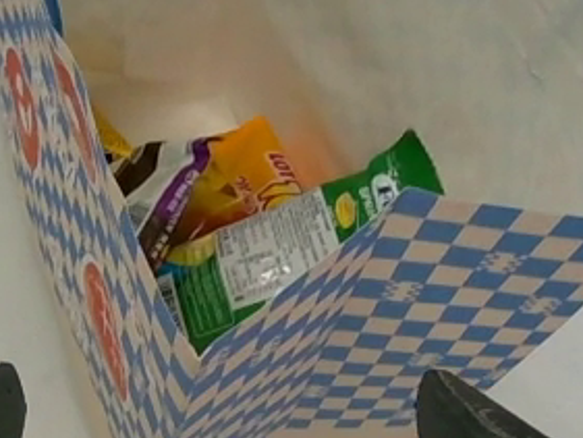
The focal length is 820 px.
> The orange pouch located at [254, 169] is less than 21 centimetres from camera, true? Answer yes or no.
No.
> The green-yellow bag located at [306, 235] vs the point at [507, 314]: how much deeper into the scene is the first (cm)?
About 13.7 centimetres.
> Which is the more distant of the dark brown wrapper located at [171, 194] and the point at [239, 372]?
The dark brown wrapper located at [171, 194].
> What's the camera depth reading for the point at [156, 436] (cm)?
About 24.6 centimetres.
